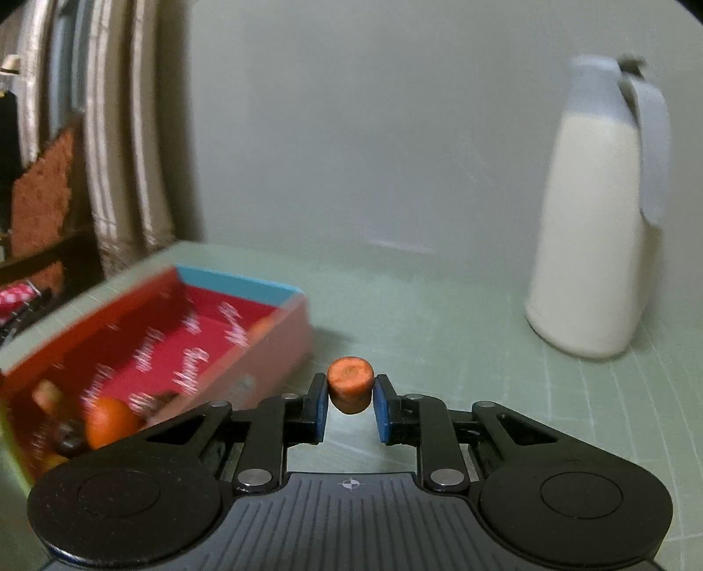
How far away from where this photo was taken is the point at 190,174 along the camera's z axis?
0.571m

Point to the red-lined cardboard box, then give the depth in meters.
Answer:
[272,347], 0.218 meters

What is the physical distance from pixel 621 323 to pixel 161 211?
724 millimetres

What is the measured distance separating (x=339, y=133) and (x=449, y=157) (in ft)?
0.512

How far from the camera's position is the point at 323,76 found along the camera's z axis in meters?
0.381

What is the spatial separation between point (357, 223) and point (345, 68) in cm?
22.8

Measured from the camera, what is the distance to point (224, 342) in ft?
0.931

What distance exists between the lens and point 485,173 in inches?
13.94

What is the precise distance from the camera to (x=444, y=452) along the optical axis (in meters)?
0.066

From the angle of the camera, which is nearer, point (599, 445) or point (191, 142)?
point (599, 445)

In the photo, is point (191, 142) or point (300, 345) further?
point (191, 142)

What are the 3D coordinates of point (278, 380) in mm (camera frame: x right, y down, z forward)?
(-51, 56, 235)

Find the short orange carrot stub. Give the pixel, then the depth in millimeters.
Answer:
[350, 390], 116 millimeters

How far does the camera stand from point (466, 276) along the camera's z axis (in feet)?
1.388

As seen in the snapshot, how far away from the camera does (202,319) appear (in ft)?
1.042

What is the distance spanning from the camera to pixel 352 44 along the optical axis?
1.124 ft

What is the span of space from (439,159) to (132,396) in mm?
416

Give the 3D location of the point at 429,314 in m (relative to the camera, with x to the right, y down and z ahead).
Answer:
(0.083, 0.010, 0.327)

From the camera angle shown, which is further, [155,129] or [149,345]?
[155,129]
